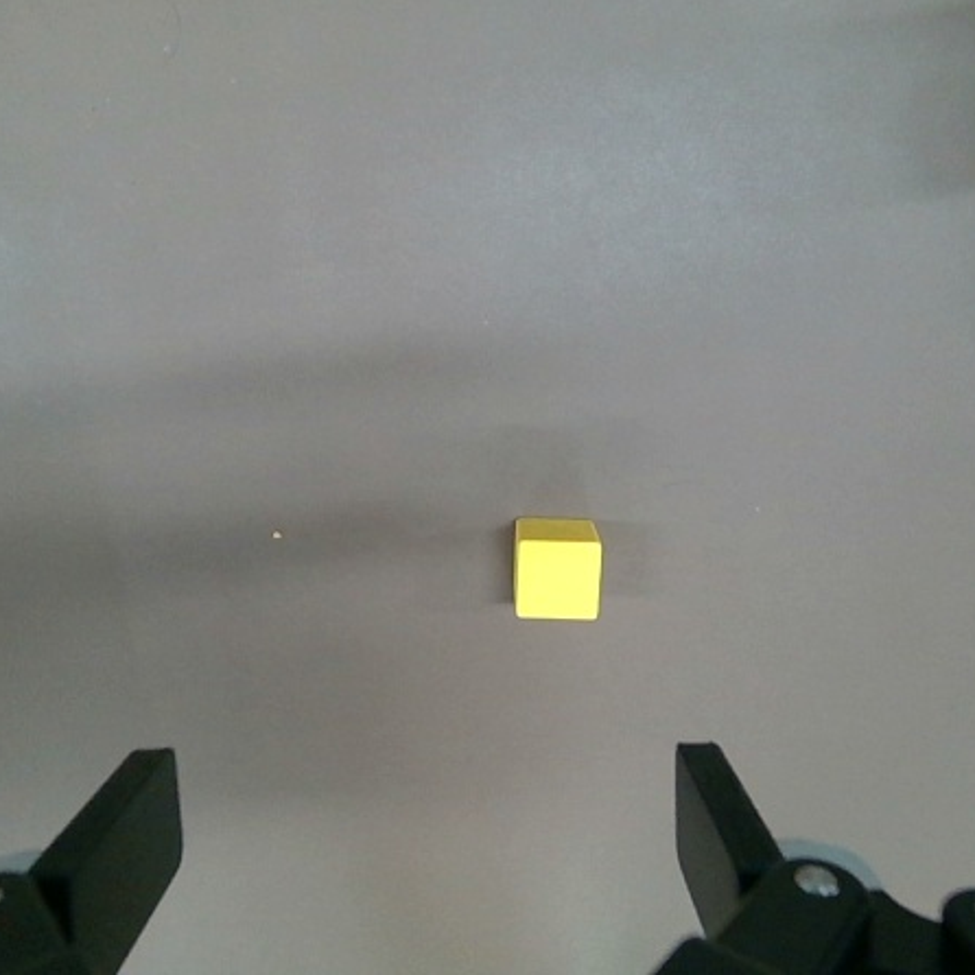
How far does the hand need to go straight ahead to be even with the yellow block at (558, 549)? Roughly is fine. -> 34 cm
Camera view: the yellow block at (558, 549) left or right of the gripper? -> right
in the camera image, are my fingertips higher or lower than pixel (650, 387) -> lower
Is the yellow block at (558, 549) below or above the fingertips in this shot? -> above
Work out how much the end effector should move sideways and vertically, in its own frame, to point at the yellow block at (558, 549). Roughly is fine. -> right by 6 cm and down by 4 cm
